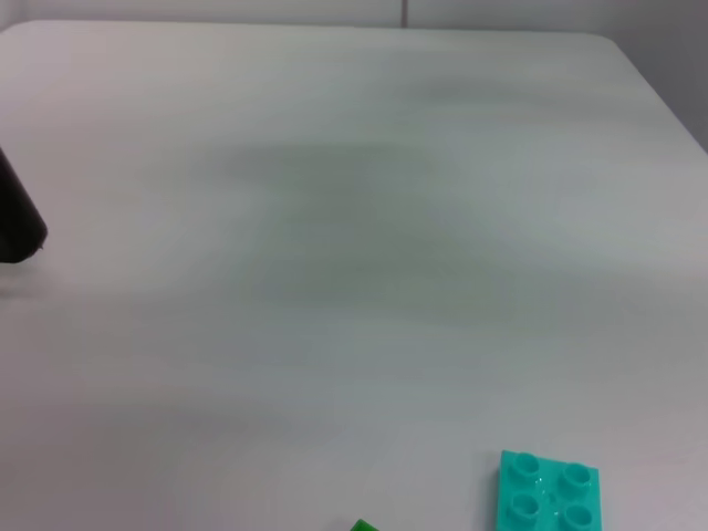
measured depth of point (172, 503) = 223 mm
point (337, 354) to point (180, 429) dist = 70 mm
straight-line distance point (240, 315) to point (226, 247) = 58 mm
distance camera to point (356, 477) = 231 mm
farthest of point (240, 315) and point (226, 247) = Point (226, 247)
point (266, 94) range from camera = 524 mm
estimated depth of point (180, 429) = 249 mm
point (337, 354) observed depth = 281 mm
